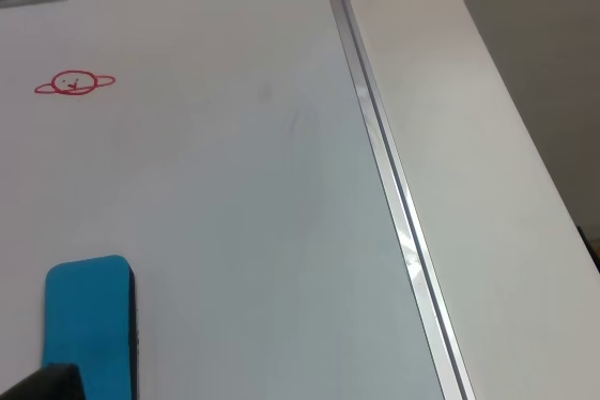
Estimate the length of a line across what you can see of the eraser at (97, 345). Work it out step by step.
Real size ≈ 5.6 cm
Opposite edges: (44, 345), (137, 345)
Apparent size = 137 − 44 = 93 px
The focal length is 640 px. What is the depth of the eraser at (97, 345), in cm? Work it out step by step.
Distance from the camera = focal length × real size / apparent size = 640 × 5.6 / 93 = 38.5 cm
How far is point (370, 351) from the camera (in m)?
0.402
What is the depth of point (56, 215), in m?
0.482
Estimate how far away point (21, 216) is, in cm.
48.2
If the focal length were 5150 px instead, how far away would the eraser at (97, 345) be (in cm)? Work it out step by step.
Distance from the camera = focal length × real size / apparent size = 5150 × 5.6 / 93 = 310.1 cm
